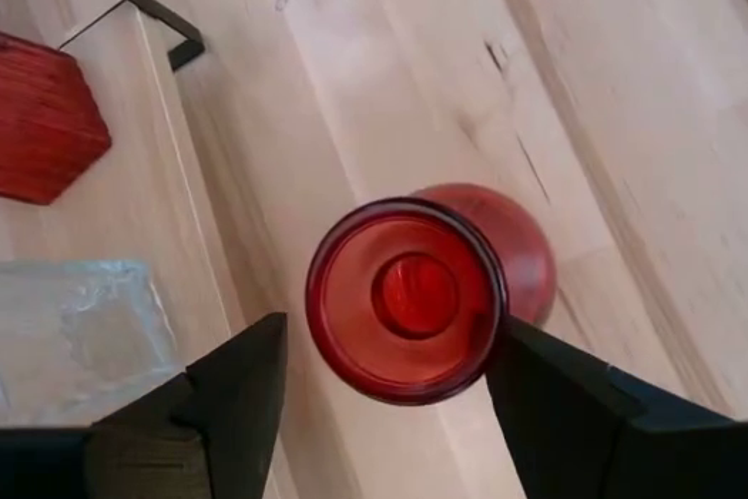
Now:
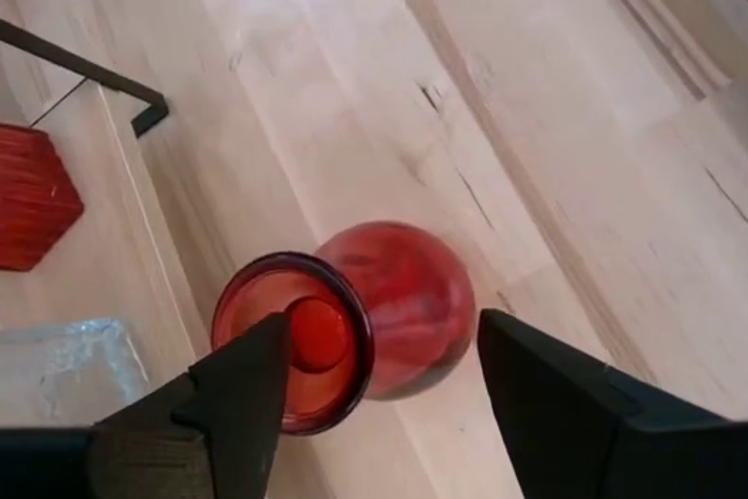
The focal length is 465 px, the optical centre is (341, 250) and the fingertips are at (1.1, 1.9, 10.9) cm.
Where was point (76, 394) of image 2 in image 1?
[98, 335]
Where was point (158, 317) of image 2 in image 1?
[188, 264]
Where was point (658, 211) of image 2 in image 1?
[735, 198]
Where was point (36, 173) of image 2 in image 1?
[62, 98]
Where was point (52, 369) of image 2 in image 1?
[73, 308]
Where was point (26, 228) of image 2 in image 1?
[48, 158]
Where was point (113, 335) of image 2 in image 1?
[137, 279]
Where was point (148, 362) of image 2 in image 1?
[172, 312]
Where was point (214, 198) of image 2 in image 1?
[248, 148]
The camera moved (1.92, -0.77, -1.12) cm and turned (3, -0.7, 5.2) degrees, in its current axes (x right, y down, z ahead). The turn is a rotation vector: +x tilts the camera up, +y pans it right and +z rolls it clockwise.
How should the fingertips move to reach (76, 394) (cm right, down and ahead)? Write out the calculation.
Match in image 1: (98, 335)
Lens distortion: small
Without the rotation = (98, 335) rotated by (-3, 0.7, -5.2) degrees = (112, 381)
Disparity in x = 112 - 76 = 36 px
Pixels from centre = 112 - 341 = -229 px
Depth = (focal length * move right - pixels from centre * move ahead) / disparity = (465 * 1.92 - (-229) * (-1.12)) / 36 = (892.8 - 256.48) / 36 = 636.32 / 36 = 17.7 cm
Right of the camera = (x - centre x) * depth / focal length = (76 - 341) * 17.7 / 465 = -10.1 cm
Down from the camera = (y - centre y) * depth / focal length = (394 - 250) * 17.7 / 465 = 5.5 cm
From the fingertips = (right, down, depth) - fingertips = (-10.1, 5.5, 17.7) - (1.1, 1.9, 10.9) = (-11.2, 3.6, 6.8) cm
Between the fingers? no
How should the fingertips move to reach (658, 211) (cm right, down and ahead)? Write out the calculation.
Match in image 1: (735, 198)
Lens distortion: small
Without the rotation = (735, 198) rotated by (-3, 0.7, -5.2) degrees = (737, 186)
Disparity in x = 737 - 658 = 79 px
Pixels from centre = 737 - 341 = 396 px
Depth = (focal length * move right - pixels from centre * move ahead) / disparity = (465 * 1.92 - 396 * (-1.12)) / 79 = (892.8 - (-443.52)) / 79 = 1336.32 / 79 = 16.9 cm
Right of the camera = (x - centre x) * depth / focal length = (658 - 341) * 16.9 / 465 = 11.5 cm
Down from the camera = (y - centre y) * depth / focal length = (211 - 250) * 16.9 / 465 = -1.4 cm
From the fingertips = (right, down, depth) - fingertips = (11.5, -1.4, 16.9) - (1.1, 1.9, 10.9) = (10.4, -3.3, 6.0) cm
Between the fingers? no
